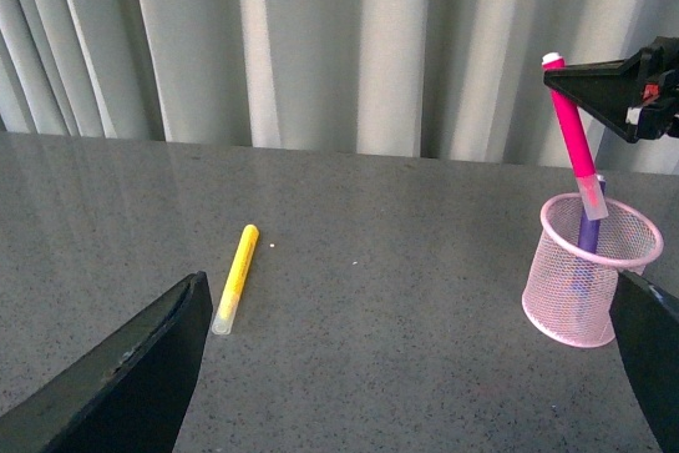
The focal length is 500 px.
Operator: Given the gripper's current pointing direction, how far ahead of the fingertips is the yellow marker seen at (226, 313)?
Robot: Approx. 226 millimeters
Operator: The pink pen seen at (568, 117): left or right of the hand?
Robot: Right
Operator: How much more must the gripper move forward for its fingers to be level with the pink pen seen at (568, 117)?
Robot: Approx. 246 millimeters
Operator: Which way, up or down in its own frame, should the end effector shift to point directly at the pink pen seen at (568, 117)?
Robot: Down
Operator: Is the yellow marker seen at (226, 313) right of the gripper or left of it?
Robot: Left
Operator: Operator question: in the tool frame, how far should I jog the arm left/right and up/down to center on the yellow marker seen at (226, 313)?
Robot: Left: 119 millimeters, down: 226 millimeters
